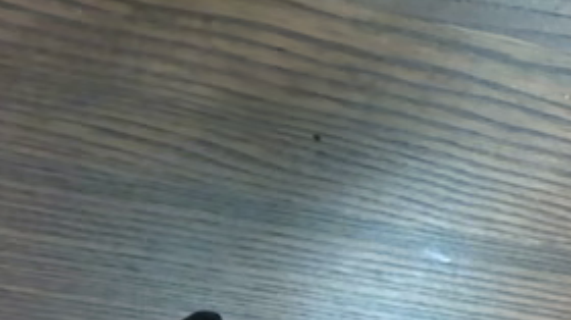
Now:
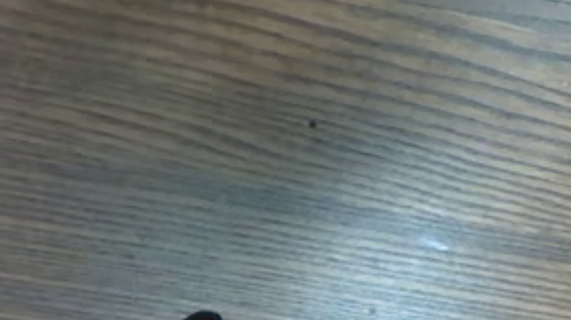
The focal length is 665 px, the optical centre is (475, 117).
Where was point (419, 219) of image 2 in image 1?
[422, 231]
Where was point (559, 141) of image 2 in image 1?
[561, 154]
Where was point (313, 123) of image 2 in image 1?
[317, 136]
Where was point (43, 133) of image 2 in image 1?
[50, 147]
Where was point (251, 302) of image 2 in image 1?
[255, 314]
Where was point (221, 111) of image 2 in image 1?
[226, 124]
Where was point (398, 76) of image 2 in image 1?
[401, 90]
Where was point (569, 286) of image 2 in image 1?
out of view
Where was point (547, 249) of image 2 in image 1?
[550, 261]
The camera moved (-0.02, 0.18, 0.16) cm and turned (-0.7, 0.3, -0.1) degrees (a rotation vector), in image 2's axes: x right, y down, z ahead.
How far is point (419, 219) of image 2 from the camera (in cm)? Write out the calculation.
In image 1: (422, 231)
Lens distortion: small
With the camera's turn undone = (422, 231) rotated by (0.7, -0.3, 0.1) degrees = (418, 223)
Disparity in y = 223 − 219 = 4 px, too small to triangulate
Depth ≈ 23.5 cm
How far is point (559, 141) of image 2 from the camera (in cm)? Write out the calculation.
In image 1: (561, 154)
Lens distortion: small
With the camera's turn undone = (561, 154) rotated by (0.7, -0.3, 0.1) degrees = (557, 146)
Disparity in y = 146 − 141 = 5 px, too small to triangulate
Depth ≈ 23.2 cm
